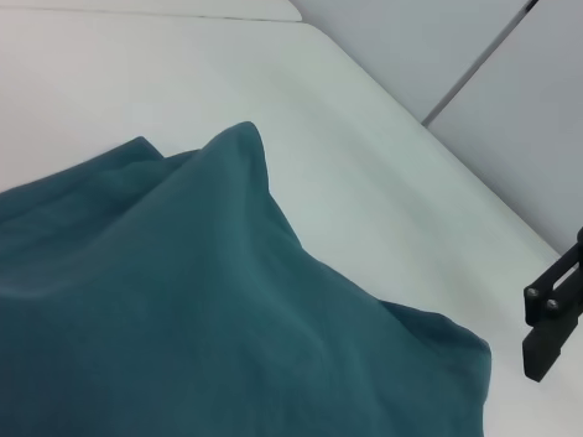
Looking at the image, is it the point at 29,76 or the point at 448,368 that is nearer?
the point at 448,368

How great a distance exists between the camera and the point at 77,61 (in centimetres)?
47.6

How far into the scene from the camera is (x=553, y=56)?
737 mm

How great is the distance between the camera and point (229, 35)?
667 mm

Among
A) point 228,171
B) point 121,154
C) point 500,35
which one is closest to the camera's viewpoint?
point 228,171

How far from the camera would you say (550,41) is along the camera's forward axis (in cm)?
73.4

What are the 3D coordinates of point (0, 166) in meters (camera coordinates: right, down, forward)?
(-0.138, -0.025, 0.364)

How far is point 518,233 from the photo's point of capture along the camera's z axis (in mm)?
754

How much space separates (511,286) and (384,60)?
1.012 feet

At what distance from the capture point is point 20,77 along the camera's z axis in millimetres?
427

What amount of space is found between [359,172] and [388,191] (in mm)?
30

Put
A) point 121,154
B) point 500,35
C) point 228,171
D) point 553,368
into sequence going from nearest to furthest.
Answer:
point 228,171 < point 121,154 < point 553,368 < point 500,35

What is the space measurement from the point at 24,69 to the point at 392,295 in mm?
267

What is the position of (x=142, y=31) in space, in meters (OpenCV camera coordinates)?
(-0.110, -0.139, 0.565)

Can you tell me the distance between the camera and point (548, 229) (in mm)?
794

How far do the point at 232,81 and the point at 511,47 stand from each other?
12.47 inches

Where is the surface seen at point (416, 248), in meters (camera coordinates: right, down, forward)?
(0.097, 0.023, 0.580)

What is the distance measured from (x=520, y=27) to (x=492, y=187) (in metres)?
0.170

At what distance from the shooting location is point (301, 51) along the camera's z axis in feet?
2.465

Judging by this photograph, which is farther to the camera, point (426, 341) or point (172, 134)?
point (172, 134)

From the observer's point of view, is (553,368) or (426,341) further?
(553,368)

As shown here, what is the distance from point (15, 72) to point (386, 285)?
0.265 m

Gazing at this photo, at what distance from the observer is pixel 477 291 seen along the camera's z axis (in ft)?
1.940
